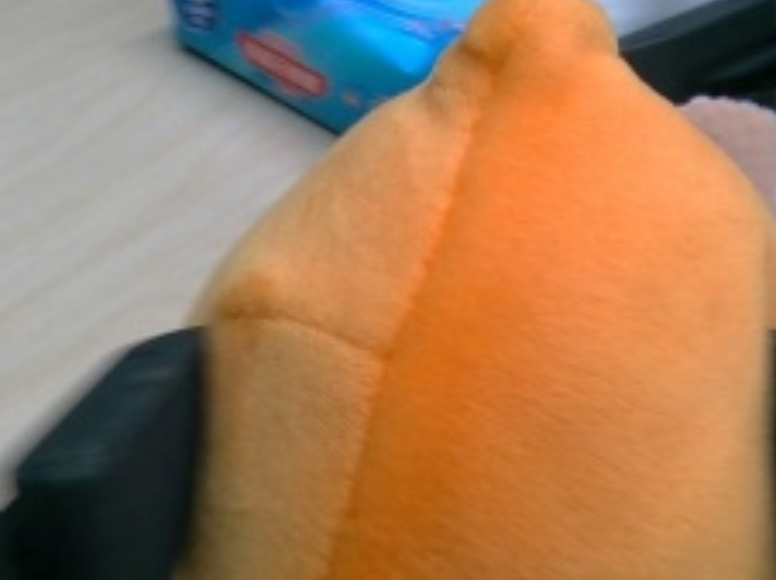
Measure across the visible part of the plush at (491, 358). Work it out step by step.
Actual size: about 6.3 cm
Endpoints: (211, 358), (767, 358)
Apparent size = 767 - 211 = 556 px
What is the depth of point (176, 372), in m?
0.078
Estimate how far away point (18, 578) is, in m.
0.064
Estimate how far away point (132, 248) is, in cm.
26.8
